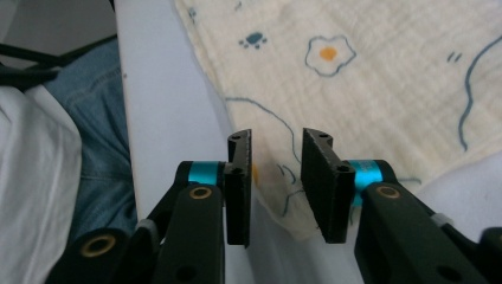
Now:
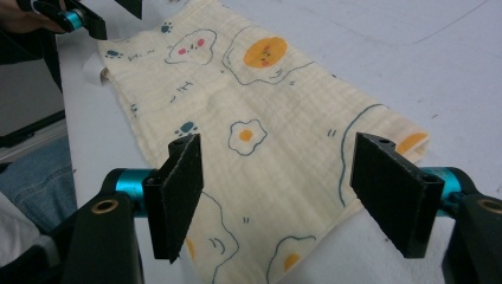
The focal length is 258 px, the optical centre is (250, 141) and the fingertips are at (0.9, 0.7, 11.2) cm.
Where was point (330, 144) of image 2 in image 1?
[450, 72]
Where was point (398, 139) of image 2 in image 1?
out of view
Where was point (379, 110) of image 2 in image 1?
out of view
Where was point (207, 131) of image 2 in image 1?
[279, 45]
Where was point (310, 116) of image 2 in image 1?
[423, 35]
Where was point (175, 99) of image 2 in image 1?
[241, 6]
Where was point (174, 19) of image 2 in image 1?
out of view
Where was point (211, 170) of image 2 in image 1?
[282, 89]
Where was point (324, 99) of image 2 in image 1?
[448, 14]
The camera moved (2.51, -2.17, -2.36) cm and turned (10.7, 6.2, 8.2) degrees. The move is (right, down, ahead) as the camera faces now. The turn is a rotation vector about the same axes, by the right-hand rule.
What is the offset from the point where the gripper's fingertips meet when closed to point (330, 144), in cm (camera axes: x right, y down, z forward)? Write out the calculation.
Match in image 1: (450, 72)
Lens distortion: small
With the camera's turn undone = (450, 72) rotated by (-10.7, -6.2, -8.2) degrees = (395, 102)
Disparity in x = 395 − 330 = 65 px
Pixels from centre = 395 − 250 = 145 px
Depth = (focal length × move right − pixels from centre × move ahead) / disparity = (258 × 2.51 − 145 × (-2.36)) / 65 = (647.58 − (-342.2)) / 65 = 989.78 / 65 = 15.2 cm
Right of the camera = (x − centre x) × depth / focal length = (330 − 250) × 15.2 / 258 = 4.7 cm
Down from the camera = (y − centre y) × depth / focal length = (144 − 141) × 15.2 / 258 = 0.2 cm
From the fingertips = (right, down, depth) − fingertips = (4.7, 0.2, 15.2) − (0.9, 0.7, 11.2) = (3.8, -0.5, 4.0) cm
Is that point where the fingertips would close? no
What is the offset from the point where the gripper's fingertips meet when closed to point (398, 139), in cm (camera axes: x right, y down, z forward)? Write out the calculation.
Match in image 1: out of view, so can't triangulate
Depth by eye ≈ 13.6 cm
Right of the camera = (x − centre x) × depth / focal length = (398 − 250) × 13.6 / 258 = 7.8 cm
Down from the camera = (y − centre y) × depth / focal length = (139 − 141) × 13.6 / 258 = -0.1 cm
From the fingertips = (right, down, depth) − fingertips = (7.8, -0.1, 13.6) − (0.9, 0.7, 11.2) = (6.9, -0.8, 2.4) cm
Is that point where the fingertips would close? no
